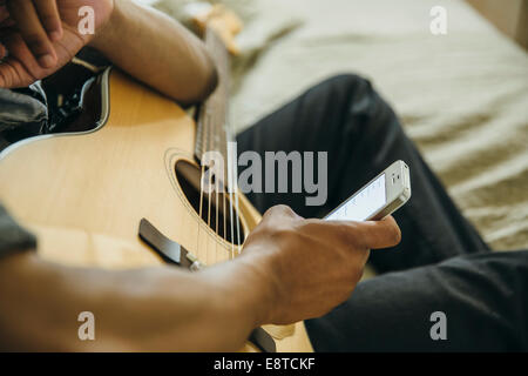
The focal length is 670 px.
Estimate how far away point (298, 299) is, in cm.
55.7
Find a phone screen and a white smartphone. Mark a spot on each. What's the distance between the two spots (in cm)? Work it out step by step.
Phone screen: at (361, 202), depth ~ 59.7 cm
White smartphone: at (377, 196), depth ~ 57.7 cm
Offset in the image plane ~ 1.2 cm
Depth offset = 59.7 - 57.7 = 2.0 cm
Straight-line distance = sqrt(offset in the image plane**2 + depth offset**2) = sqrt(1.2**2 + 2.0**2) = 2.3 cm
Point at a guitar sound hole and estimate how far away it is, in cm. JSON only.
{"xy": [209, 203], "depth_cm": 68.7}
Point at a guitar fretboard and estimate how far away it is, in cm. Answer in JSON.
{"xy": [215, 103], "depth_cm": 93.1}
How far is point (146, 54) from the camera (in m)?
0.786
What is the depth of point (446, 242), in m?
0.808
